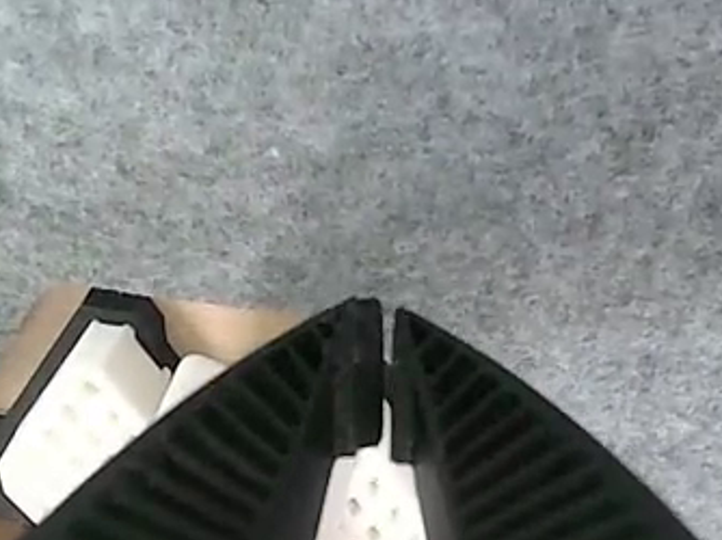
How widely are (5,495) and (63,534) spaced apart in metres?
0.21

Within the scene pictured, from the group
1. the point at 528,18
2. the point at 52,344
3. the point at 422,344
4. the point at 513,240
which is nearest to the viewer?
the point at 422,344

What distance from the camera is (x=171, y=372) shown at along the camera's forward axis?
24.6cm

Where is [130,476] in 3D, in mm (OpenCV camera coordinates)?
(-22, 20, 101)

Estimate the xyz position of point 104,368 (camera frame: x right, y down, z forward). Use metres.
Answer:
(-0.058, 0.022, 0.232)

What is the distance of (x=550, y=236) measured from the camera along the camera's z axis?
0.659 feet

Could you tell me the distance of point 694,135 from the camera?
0.588ft

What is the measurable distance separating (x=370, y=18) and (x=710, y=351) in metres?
0.10

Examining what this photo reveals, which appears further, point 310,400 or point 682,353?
point 682,353

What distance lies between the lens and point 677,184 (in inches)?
7.37

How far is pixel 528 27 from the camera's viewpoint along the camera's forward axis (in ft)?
0.56

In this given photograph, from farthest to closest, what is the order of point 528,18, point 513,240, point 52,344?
1. point 52,344
2. point 513,240
3. point 528,18

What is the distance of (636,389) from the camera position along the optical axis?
0.734ft

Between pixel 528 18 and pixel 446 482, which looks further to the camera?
pixel 528 18

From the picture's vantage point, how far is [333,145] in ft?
0.64

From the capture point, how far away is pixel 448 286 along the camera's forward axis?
8.42 inches

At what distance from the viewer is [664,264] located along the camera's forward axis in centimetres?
20.0

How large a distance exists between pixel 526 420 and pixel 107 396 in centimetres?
14.5

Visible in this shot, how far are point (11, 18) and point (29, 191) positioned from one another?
0.04 meters

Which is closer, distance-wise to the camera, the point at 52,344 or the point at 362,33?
the point at 362,33

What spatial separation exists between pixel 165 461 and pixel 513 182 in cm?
11.0

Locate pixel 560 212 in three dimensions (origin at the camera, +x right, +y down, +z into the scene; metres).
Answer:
(0.041, -0.012, 0.197)

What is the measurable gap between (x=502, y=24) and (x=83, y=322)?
0.418ft
